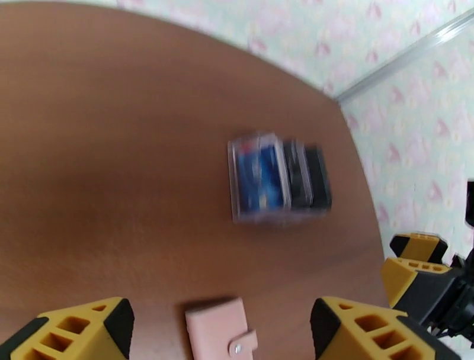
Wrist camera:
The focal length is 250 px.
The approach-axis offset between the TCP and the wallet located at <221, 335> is 0.074 meters.
